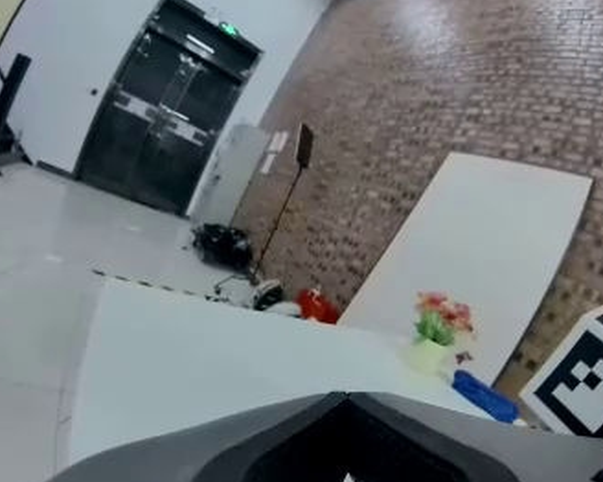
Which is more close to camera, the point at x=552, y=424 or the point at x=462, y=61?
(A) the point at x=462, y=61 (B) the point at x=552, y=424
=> B
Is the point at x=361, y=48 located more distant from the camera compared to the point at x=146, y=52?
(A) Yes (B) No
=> B
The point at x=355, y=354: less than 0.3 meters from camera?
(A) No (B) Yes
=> A
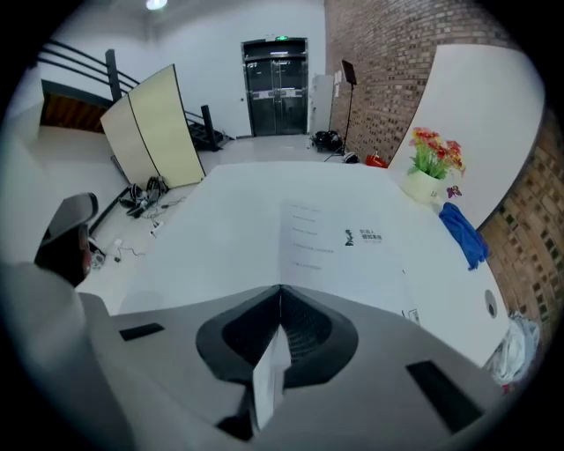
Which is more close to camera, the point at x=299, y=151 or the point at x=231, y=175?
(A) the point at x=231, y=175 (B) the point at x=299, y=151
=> A
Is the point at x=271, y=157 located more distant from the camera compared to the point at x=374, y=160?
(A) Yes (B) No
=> A
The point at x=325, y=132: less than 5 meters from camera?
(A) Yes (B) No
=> A
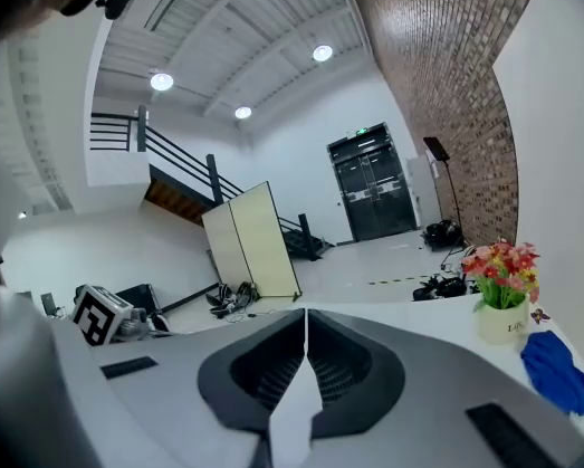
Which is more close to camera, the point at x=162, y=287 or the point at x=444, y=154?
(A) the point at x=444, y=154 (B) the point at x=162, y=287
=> A
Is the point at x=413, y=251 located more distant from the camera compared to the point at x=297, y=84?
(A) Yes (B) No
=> B
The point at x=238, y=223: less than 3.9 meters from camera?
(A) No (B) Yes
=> B
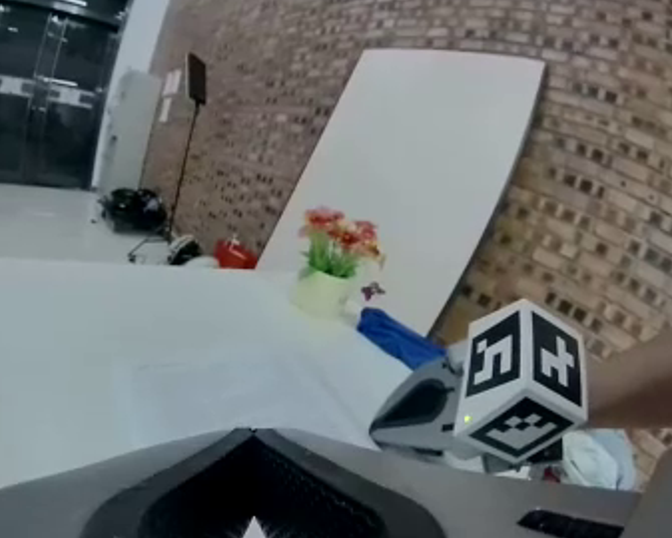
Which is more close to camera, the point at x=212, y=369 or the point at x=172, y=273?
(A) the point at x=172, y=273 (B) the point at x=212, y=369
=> B
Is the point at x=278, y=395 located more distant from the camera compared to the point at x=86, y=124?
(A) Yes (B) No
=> B
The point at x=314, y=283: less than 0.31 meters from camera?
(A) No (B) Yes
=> A
